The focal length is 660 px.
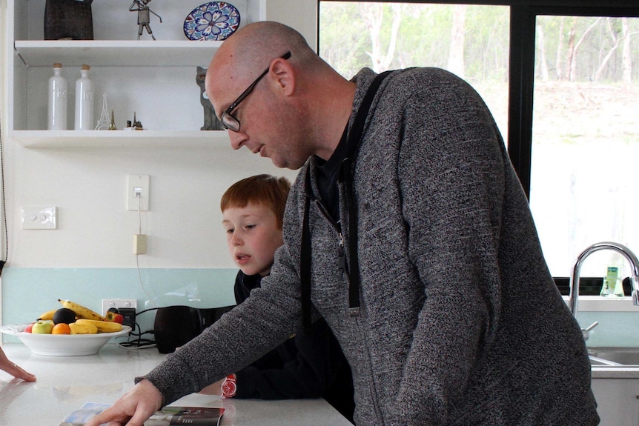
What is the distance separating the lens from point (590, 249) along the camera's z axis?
208cm

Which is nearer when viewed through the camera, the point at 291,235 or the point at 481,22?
the point at 291,235

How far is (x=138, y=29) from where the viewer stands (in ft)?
7.30

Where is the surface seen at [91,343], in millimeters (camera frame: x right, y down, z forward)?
(-657, 376, 1909)

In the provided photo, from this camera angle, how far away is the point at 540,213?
2529 millimetres

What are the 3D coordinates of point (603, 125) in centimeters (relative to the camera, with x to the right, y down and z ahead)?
(110, -34, 257)

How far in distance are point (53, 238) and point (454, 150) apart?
1746 millimetres

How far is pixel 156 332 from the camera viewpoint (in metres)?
2.04

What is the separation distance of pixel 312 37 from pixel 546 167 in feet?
3.35

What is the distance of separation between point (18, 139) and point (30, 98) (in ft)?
0.75

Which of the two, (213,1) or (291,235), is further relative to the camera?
(213,1)

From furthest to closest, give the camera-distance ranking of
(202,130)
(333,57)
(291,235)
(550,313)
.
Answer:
(333,57) → (202,130) → (291,235) → (550,313)

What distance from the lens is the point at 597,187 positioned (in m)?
2.55

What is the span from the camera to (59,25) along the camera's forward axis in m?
2.05

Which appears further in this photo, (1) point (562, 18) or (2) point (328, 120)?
(1) point (562, 18)

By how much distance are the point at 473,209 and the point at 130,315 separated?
5.31 ft

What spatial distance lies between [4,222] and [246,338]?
1.35 metres

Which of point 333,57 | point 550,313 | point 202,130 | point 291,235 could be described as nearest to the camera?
point 550,313

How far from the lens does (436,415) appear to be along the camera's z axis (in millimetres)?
803

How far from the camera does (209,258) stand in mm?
2264

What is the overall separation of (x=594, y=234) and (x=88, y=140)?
187 centimetres

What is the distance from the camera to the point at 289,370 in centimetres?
142

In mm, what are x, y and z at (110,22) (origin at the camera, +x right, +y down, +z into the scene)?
(-704, -640, 2227)
